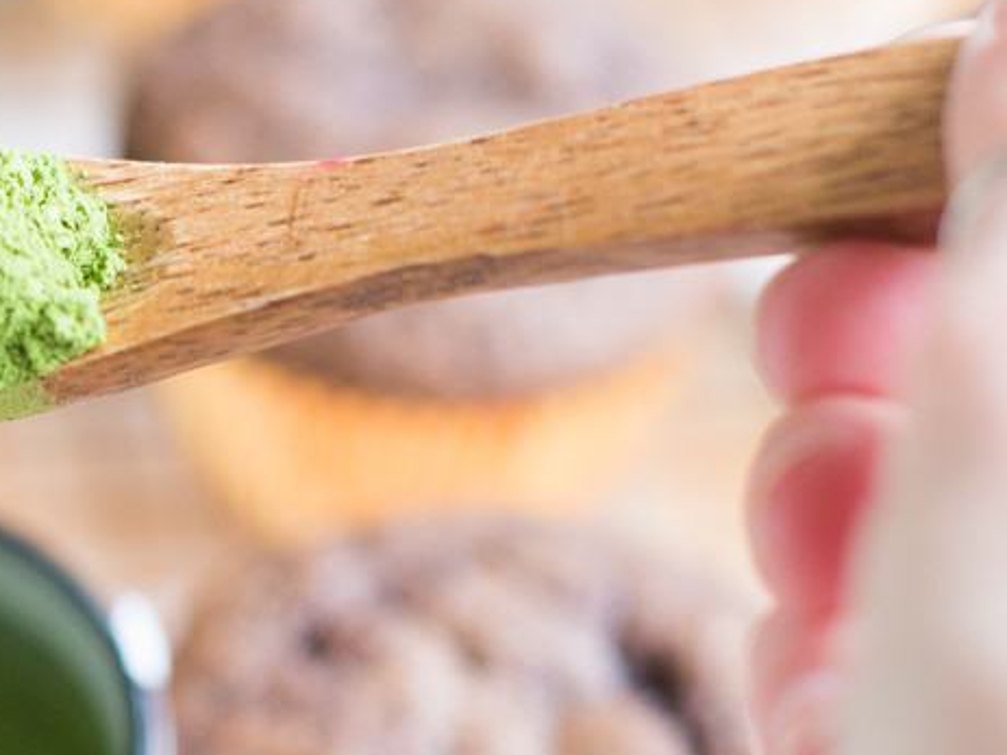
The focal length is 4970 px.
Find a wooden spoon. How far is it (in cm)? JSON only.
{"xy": [516, 212], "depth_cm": 39.7}
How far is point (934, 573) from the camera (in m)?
0.349
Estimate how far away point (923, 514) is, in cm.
35.2
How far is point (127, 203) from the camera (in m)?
0.402
